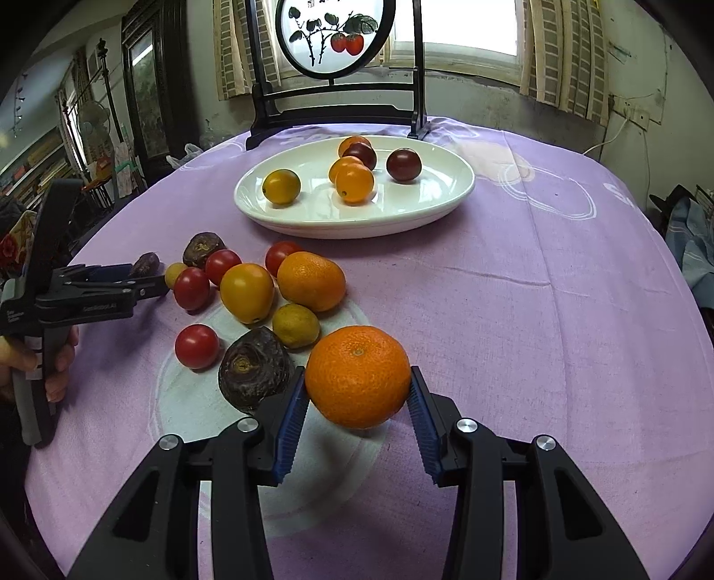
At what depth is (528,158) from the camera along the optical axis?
1.134ft

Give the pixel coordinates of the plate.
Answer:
(454,196)

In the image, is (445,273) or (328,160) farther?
(328,160)

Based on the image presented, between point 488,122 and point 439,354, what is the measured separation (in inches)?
42.37

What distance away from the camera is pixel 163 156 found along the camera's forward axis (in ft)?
3.825

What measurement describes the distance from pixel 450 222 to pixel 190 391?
0.250 meters

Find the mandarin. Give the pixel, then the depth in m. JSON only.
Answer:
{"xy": [358, 376], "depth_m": 0.099}

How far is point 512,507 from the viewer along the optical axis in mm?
90

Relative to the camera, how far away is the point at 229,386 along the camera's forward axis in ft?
0.418

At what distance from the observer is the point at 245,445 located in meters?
0.065

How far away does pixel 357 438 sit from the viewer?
0.413 ft

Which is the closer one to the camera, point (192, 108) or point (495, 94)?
point (495, 94)

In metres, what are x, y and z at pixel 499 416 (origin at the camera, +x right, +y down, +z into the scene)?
(0.075, 0.060, 0.124)

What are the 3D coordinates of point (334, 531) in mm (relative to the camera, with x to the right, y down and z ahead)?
(-11, 104, 94)

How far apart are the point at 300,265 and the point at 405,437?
0.112 metres

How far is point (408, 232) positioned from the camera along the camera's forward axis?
0.231m

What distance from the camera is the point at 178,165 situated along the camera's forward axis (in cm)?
97.4

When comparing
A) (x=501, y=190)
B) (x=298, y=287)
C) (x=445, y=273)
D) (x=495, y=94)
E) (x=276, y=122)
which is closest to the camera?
(x=298, y=287)

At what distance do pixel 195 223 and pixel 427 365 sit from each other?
298 millimetres
